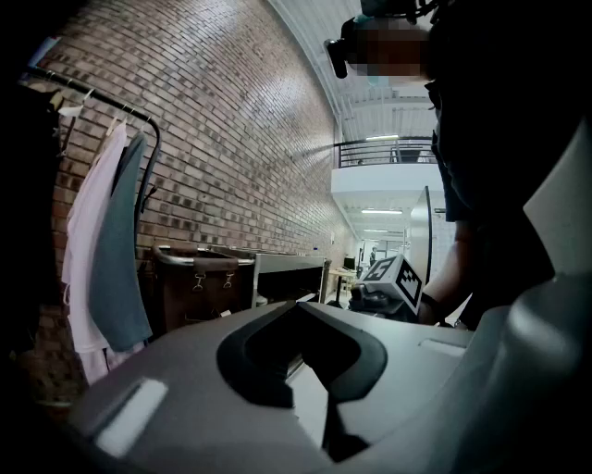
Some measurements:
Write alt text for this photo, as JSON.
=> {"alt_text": "Wide-angle view past a dark gripper in a brick-walled room, with clothes on a rack and a person in dark clothing."}
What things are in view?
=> A clothes rack with hanging garments, a brown bin, a brick wall, a person, a black-and-white marker block, a railing, ceiling lights and a dark gripper.
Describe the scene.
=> A wide-angle camera looks out over a grey surface and a dark gripper in a room with a tall brick wall. Clothes hang from a rack on the left, and a person in dark clothing with a blurred face stands on the right near a device with black-and-white markers. A railed upper level and ceiling lights are in the background.
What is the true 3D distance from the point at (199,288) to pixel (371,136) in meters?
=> 5.89 m
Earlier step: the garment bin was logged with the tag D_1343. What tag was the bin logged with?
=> D_1343
